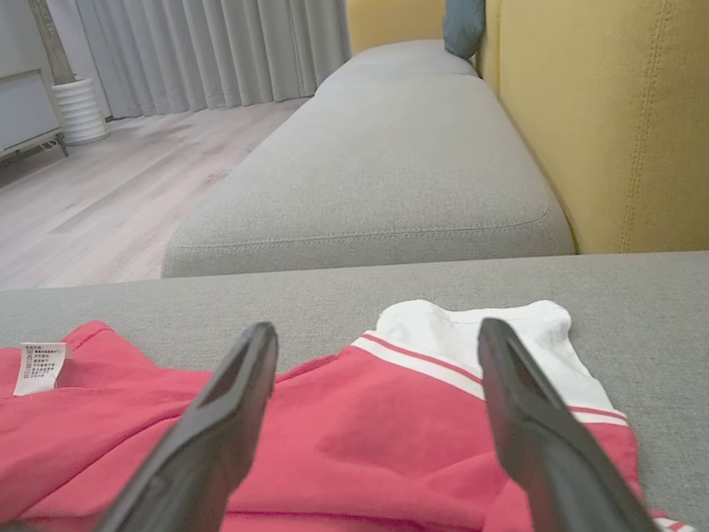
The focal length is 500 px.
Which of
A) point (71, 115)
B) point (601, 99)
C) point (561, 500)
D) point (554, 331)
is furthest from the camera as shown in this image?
point (71, 115)

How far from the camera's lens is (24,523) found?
24.8 centimetres

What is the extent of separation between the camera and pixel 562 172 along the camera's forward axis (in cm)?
68.9

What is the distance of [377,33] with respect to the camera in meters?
2.687

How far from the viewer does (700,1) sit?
426 millimetres

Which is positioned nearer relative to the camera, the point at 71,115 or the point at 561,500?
the point at 561,500

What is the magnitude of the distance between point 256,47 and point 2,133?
1.777 metres

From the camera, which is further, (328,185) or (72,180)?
(72,180)

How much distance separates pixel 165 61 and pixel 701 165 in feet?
13.143

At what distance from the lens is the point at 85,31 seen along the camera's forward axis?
377.6 cm

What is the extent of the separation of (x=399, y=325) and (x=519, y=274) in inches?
5.41

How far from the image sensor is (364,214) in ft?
2.141

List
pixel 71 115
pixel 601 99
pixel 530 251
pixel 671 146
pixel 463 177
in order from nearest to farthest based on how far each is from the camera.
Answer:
pixel 671 146 → pixel 601 99 → pixel 530 251 → pixel 463 177 → pixel 71 115

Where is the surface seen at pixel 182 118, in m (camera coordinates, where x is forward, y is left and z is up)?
(3.646, 1.219, 1.049)

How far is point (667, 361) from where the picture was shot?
28.6cm

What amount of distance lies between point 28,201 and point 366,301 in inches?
93.51

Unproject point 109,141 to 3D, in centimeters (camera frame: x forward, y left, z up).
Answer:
(328.8, 157.0, 79.8)

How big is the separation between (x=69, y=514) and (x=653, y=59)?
56.5 cm

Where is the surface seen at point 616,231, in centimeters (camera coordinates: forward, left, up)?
(55.3, -29.5, 3.9)

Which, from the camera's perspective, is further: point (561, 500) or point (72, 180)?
point (72, 180)

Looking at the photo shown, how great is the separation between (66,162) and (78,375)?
301.3 centimetres

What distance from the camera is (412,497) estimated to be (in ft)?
0.592

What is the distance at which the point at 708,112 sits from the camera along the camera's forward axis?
456 mm
